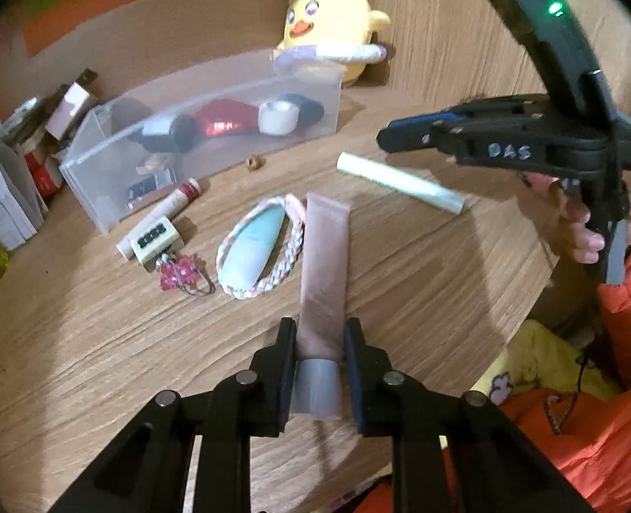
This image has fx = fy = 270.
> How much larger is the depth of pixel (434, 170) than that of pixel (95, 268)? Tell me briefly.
Approximately 6.0 cm.
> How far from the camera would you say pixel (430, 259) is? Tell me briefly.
16.6 cm, roughly.
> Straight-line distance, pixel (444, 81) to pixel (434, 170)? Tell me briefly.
18.6 cm
